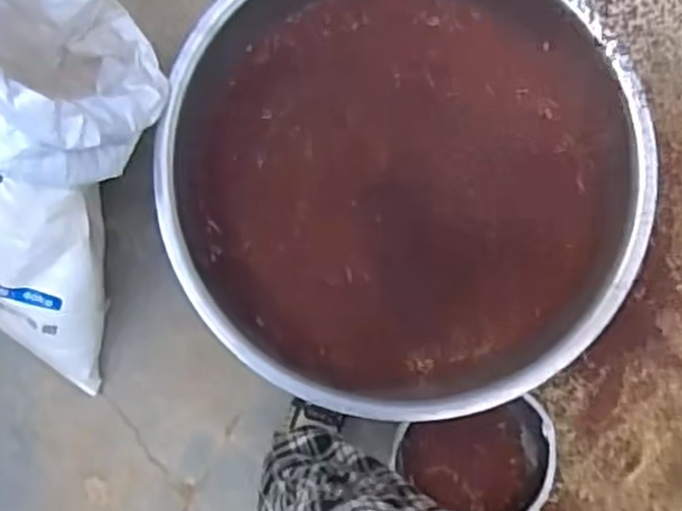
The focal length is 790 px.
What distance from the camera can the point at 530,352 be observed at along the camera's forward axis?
1234 mm

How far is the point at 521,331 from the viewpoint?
4.048ft

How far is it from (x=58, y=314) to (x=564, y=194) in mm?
770

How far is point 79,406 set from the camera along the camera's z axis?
130.8 cm

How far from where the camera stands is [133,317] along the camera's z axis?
133.4 cm

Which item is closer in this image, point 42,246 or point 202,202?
point 42,246

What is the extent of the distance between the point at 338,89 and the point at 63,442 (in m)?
0.740

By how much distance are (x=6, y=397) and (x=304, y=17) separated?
2.628ft

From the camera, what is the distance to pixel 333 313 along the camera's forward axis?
124.2 centimetres

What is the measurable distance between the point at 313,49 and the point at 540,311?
0.550m

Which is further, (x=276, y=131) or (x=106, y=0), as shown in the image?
(x=276, y=131)

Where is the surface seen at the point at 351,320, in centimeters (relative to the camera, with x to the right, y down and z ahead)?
(1.6, 10.2, 124.8)

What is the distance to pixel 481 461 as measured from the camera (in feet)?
4.347

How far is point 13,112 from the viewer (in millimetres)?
791

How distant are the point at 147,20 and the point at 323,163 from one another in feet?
1.399

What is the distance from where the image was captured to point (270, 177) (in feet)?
4.022

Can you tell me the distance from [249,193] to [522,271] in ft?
1.418

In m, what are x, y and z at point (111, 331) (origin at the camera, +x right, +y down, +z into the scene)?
(-0.388, 0.128, 1.315)

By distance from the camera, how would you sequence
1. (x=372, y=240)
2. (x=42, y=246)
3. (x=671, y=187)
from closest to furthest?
(x=42, y=246)
(x=372, y=240)
(x=671, y=187)

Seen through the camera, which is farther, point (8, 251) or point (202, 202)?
point (202, 202)

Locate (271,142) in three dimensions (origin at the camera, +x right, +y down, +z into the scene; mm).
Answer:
(-110, -178, 1242)

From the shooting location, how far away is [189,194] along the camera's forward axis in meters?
1.229

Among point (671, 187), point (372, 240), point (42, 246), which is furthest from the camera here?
point (671, 187)
